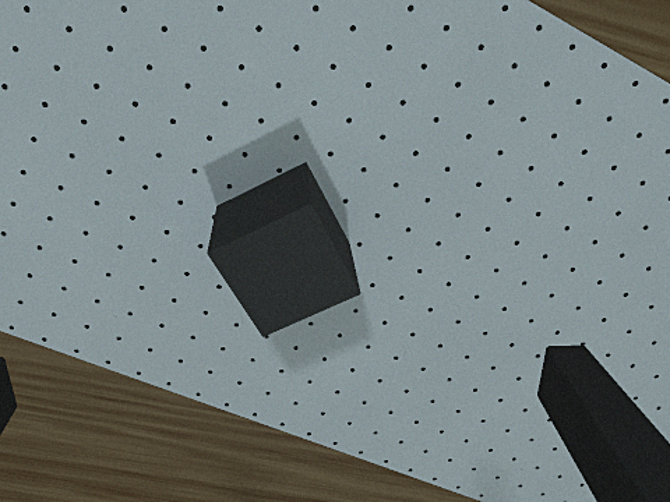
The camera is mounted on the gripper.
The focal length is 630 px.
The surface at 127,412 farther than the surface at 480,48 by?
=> Roughly 0.065 metres farther from the camera.
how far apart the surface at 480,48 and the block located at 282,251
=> It comes to 0.096 metres.
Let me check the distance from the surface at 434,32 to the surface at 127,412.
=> They're about 0.205 metres apart.
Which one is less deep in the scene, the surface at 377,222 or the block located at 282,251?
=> I'd say the block located at 282,251.
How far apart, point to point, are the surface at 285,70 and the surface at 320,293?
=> About 0.077 metres apart.
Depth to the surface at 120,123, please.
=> It's about 0.216 metres away.
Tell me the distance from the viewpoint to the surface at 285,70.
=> Looks like 0.212 metres.
